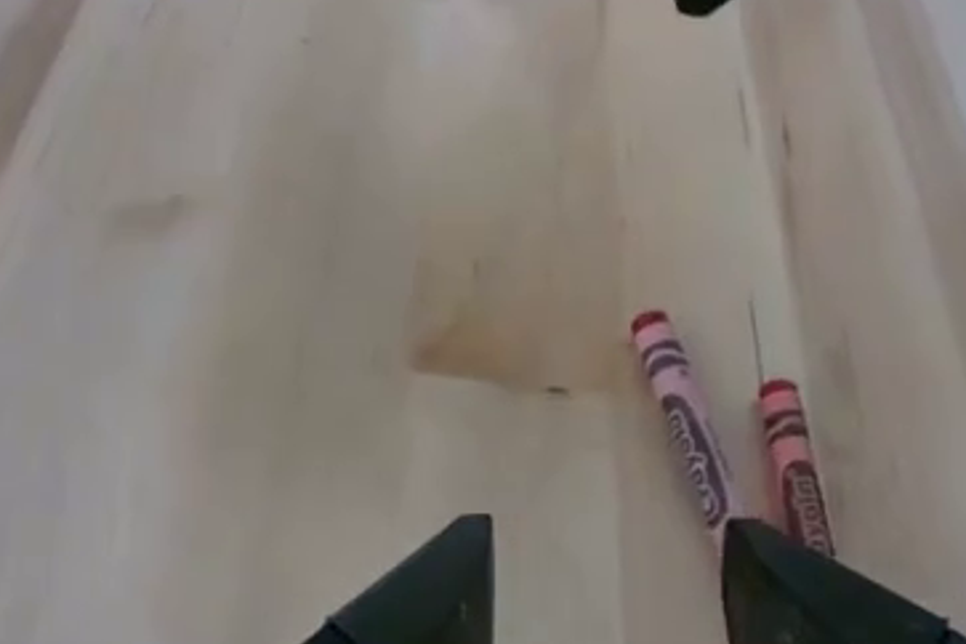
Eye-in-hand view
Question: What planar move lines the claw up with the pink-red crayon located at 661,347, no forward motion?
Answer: right: 1.6 centimetres / up: 0.4 centimetres

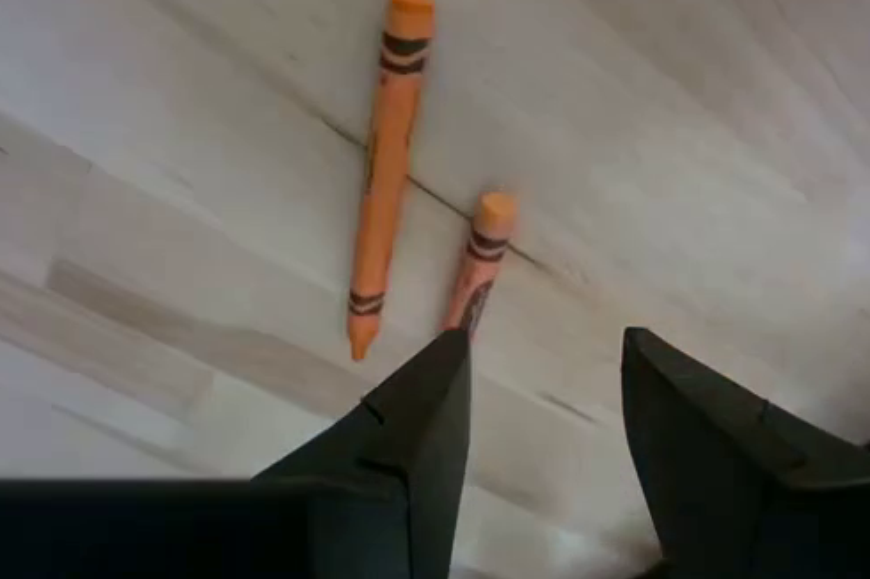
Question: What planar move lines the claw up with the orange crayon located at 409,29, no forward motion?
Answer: left: 2.7 centimetres / up: 5.8 centimetres

